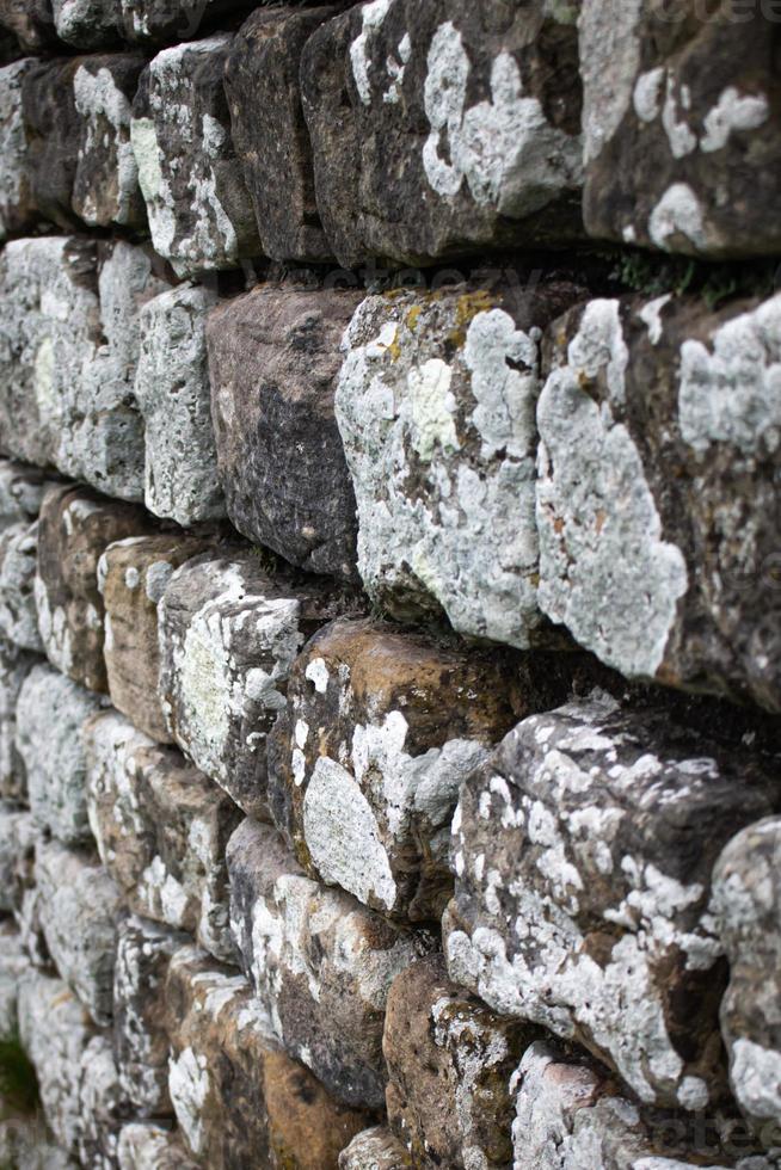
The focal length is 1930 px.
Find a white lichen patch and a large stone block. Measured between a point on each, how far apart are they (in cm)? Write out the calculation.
White lichen patch: pixel (492, 136), depth ~ 129.7 cm
Large stone block: pixel (447, 451), depth ~ 141.1 cm
Offset across the image ~ 20.6 cm
Depth offset = 141.1 - 129.7 = 11.4 cm
Distance = sqrt(offset across the image**2 + depth offset**2) = sqrt(20.6**2 + 11.4**2) = 23.5 cm
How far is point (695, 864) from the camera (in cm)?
122.5
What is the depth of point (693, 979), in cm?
123.0
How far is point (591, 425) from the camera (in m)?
1.25
